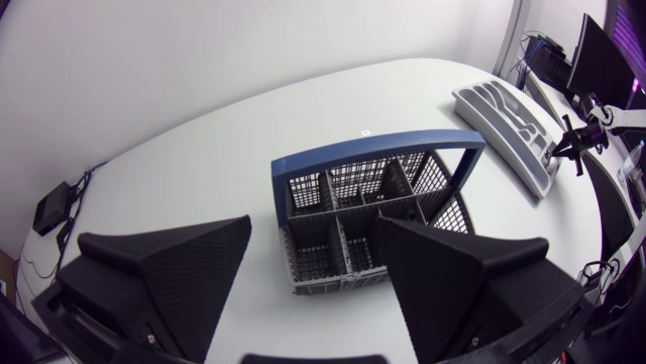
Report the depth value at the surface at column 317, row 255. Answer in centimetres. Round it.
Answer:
32 centimetres.
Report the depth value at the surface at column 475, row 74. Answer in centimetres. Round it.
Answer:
67 centimetres.
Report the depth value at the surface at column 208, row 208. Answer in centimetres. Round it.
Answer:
39 centimetres.
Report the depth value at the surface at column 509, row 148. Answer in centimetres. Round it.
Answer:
38 centimetres.
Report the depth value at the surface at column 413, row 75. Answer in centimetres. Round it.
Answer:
64 centimetres.
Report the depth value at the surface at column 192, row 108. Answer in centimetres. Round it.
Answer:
55 centimetres.
